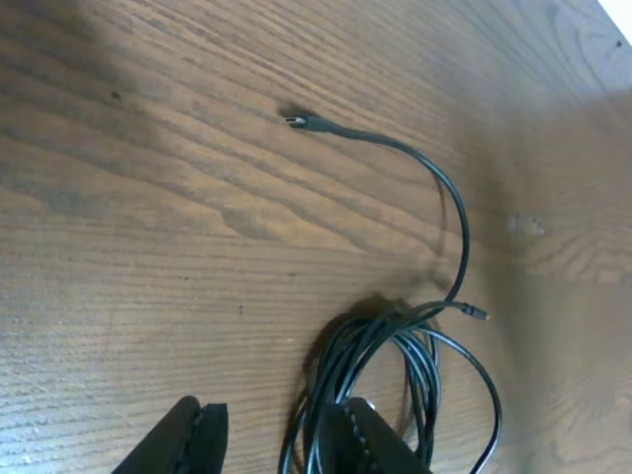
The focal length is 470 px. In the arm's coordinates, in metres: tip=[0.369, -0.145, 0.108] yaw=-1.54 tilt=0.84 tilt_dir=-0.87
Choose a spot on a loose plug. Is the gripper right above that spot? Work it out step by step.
Loose plug: pixel (299, 121)
Spot straight below the gripper: (74, 345)
Offset right in the picture ≈ 0.115 m
Offset up in the picture ≈ 0.114 m
Picture right, in the arm's axes = (cos(yaw), sin(yaw)) = (cos(-1.54), sin(-1.54)) = (0.031, -1.000)
Picture up, in the arm's axes = (-sin(yaw), cos(yaw)) = (1.000, 0.031)
Move = offset right * picture right + offset up * picture up = 0.115 * (0.031, -1.000) + 0.114 * (1.000, 0.031) = (0.118, -0.111) m
Target = tip + move = (0.369, -0.145) + (0.118, -0.111) = (0.487, -0.256) m
Distance to move = sqrt(0.118^2 + (-0.111)^2) = 0.162 m
Lined up (within 0.02 m)? 0.162 >= 0.02, so no
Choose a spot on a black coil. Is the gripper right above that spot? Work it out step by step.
Black coil: pixel (387, 364)
Spot straight below the gripper: (74, 345)
Offset right in the picture ≈ 0.202 m
Offset up in the picture ≈ -0.031 m
Picture right, in the arm's axes = (cos(yaw), sin(yaw)) = (cos(-1.54), sin(-1.54)) = (0.031, -1.000)
Picture up, in the arm's axes = (-sin(yaw), cos(yaw)) = (1.000, 0.031)
Move = offset right * picture right + offset up * picture up = 0.202 * (0.031, -1.000) + (-0.031) * (1.000, 0.031) = (-0.025, -0.203) m
Target = tip + move = (0.369, -0.145) + (-0.025, -0.203) = (0.344, -0.348) m
Distance to move = sqrt((-0.025)^2 + (-0.203)^2) = 0.205 m
Lined up (within 0.02 m)? 0.205 >= 0.02, so no
